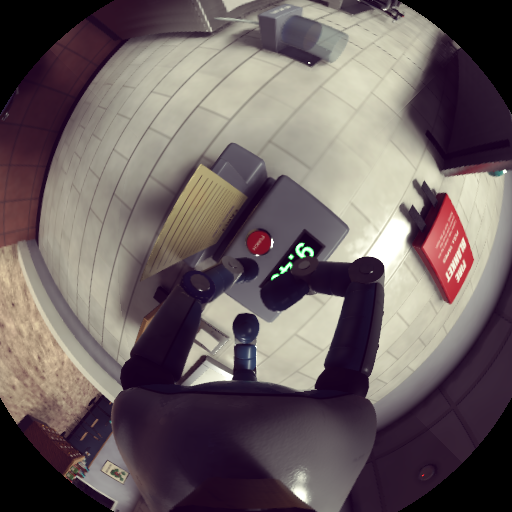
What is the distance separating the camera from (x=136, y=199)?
1.142ft

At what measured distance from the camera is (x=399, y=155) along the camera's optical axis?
0.864 feet

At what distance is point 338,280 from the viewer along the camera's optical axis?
0.075m

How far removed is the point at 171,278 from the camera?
38.1 cm

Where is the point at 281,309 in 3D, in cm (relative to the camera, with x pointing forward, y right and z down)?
(9.0, 1.4, 2.8)

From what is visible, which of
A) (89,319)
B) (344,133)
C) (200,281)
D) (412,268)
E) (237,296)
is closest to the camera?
(200,281)

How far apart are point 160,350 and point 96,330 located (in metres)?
0.850

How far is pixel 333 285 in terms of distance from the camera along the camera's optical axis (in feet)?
0.254

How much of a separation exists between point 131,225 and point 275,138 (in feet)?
1.286

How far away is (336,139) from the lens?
27.9 cm

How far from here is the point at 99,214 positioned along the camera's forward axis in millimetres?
369

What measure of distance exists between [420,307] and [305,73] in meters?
0.684

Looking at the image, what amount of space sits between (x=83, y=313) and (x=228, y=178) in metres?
0.884

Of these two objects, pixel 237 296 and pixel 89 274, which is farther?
pixel 89 274

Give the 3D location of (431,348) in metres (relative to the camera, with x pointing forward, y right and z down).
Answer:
(0.359, 0.664, 0.350)

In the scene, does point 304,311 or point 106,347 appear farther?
point 106,347

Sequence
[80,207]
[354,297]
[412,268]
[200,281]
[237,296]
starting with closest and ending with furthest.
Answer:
1. [354,297]
2. [200,281]
3. [237,296]
4. [412,268]
5. [80,207]

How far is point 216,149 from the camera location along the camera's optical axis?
30.9cm

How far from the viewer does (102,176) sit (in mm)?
343

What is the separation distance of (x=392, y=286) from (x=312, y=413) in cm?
44.6

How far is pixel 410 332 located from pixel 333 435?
597 millimetres

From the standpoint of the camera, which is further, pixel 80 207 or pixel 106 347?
pixel 106 347

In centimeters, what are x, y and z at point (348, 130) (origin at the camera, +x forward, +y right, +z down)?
(27.0, 19.5, -26.5)
